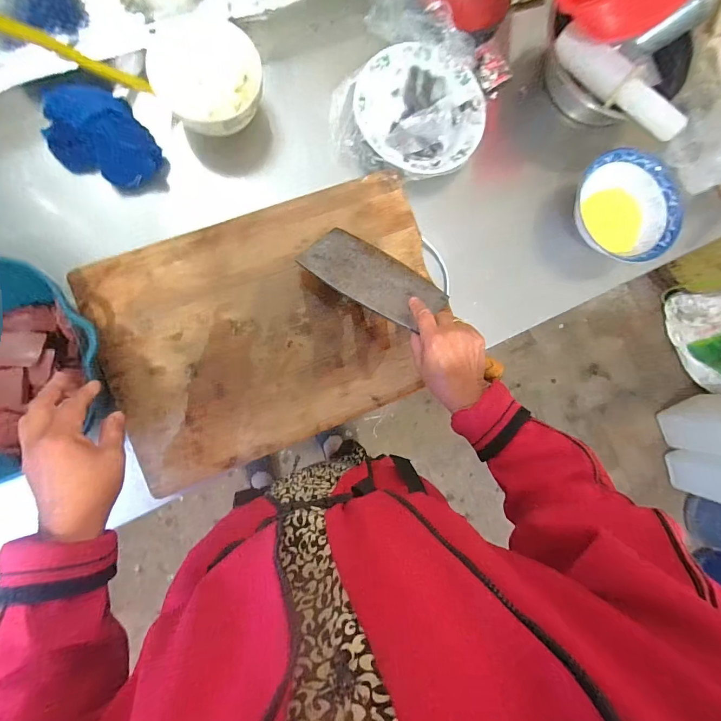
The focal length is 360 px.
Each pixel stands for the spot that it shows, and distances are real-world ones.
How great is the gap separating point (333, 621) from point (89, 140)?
0.641 m

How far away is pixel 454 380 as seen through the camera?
0.417m

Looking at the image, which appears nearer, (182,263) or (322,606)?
(322,606)

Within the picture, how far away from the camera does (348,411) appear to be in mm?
534

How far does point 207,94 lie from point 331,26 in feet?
0.799

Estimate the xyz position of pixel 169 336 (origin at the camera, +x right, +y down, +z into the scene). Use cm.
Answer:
(-26.7, -3.3, 50.7)

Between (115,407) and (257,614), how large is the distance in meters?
0.377

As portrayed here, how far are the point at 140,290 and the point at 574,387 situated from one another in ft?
4.746

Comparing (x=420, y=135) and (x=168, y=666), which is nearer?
(x=168, y=666)

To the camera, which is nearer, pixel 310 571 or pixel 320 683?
pixel 320 683

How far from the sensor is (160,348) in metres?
0.504

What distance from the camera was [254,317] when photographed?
1.718 ft

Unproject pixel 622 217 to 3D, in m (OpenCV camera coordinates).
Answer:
(0.420, -0.230, 0.581)

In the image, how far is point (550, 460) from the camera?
371 millimetres

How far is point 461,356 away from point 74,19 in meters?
0.646

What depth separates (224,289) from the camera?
52.0 centimetres

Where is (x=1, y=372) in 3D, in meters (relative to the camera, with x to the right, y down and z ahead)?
(-0.420, 0.014, 0.425)

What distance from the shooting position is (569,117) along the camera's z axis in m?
0.615

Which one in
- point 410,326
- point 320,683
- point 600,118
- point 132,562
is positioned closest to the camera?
point 320,683

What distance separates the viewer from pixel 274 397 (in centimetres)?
52.2

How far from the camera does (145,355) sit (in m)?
0.501

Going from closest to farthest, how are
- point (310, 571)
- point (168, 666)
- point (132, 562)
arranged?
point (168, 666) < point (310, 571) < point (132, 562)

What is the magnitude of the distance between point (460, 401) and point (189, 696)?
1.098ft
